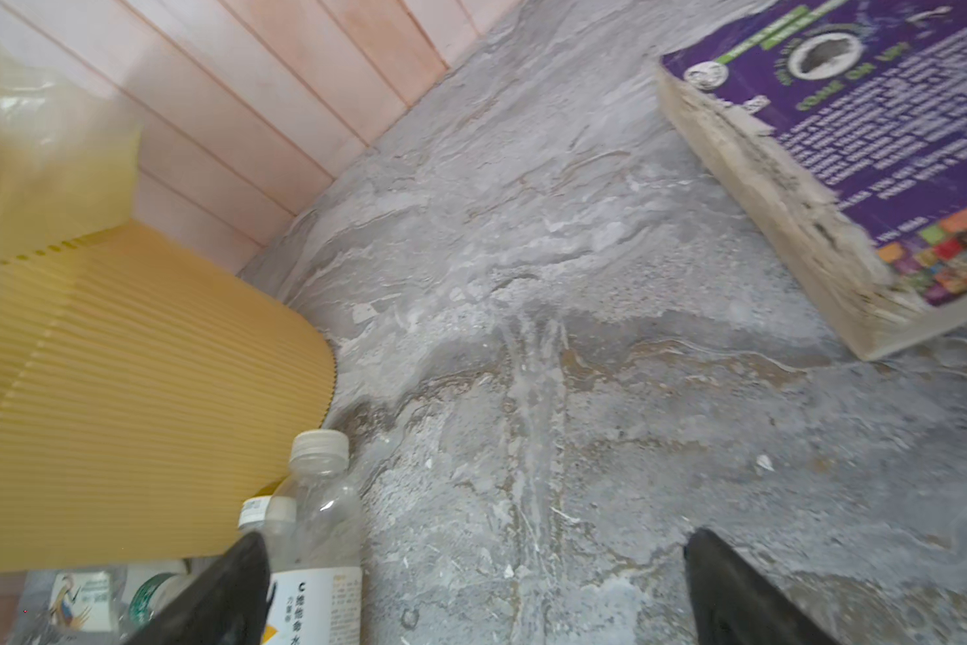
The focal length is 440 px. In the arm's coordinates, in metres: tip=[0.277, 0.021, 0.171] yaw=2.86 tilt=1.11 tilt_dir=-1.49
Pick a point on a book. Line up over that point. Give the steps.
Book: at (909, 125)
Going straight down, the gripper lands at: (663, 564)
Offset right in the picture ~ 0.147 m
Offset up in the picture ~ 0.157 m
Picture right, in the arm's axes = (cos(yaw), sin(yaw)) = (cos(2.86), sin(2.86)) = (-0.961, 0.278)
Picture up, in the arm's axes = (-sin(yaw), cos(yaw)) = (-0.278, -0.961)
Move = offset right * picture right + offset up * picture up = 0.147 * (-0.961, 0.278) + 0.157 * (-0.278, -0.961) = (-0.185, -0.110) m
Goal = tip + move = (0.277, 0.021) + (-0.185, -0.110) = (0.092, -0.089) m
Length of the move = sqrt((-0.185)**2 + (-0.110)**2) = 0.215 m
Lined up before moving (within 0.02 m)? 0.215 >= 0.02, so no
